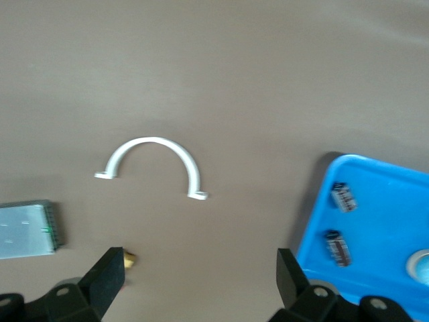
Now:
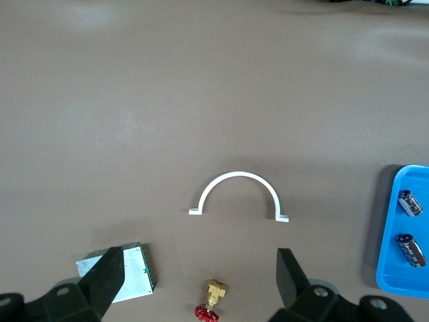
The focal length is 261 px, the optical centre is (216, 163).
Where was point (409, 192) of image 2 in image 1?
[346, 184]
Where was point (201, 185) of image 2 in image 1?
[115, 147]
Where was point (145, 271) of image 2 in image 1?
[46, 230]
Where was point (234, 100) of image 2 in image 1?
[158, 54]
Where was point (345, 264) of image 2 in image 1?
[265, 253]
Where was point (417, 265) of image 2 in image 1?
[340, 264]
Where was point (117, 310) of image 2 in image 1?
[22, 266]
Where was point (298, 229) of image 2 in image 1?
[217, 209]
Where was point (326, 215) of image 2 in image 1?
[250, 198]
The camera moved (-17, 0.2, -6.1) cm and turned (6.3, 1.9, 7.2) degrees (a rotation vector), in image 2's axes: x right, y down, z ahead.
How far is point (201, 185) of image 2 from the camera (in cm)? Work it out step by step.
Same point in image 1: (115, 147)
Lens distortion: small
With the camera's turn undone = (115, 147) rotated by (-6.3, -1.9, -7.2) degrees = (105, 189)
Shift in x = 105 − 201 = -96 px
Pixels from centre = 105 − 216 = -111 px
Depth = (focal length × move right − pixels from centre × move ahead) ÷ shift = (261 × (-17) − (-111) × (-6.1)) ÷ (-96) = (-4437 − 677.1) ÷ (-96) = -5114.1 ÷ (-96) = 53.3 cm
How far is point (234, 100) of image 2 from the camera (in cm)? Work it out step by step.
Same point in image 1: (158, 54)
Lens distortion: small
With the camera's turn undone = (158, 54) rotated by (-6.3, -1.9, -7.2) degrees = (140, 94)
Shift in x = 140 − 234 = -94 px
Pixels from centre = 140 − 216 = -76 px
Depth = (focal length × move right − pixels from centre × move ahead) ÷ shift = (261 × (-17) − (-76) × (-6.1)) ÷ (-94) = (-4437 − 463.6) ÷ (-94) = -4900.6 ÷ (-94) = 52.1 cm
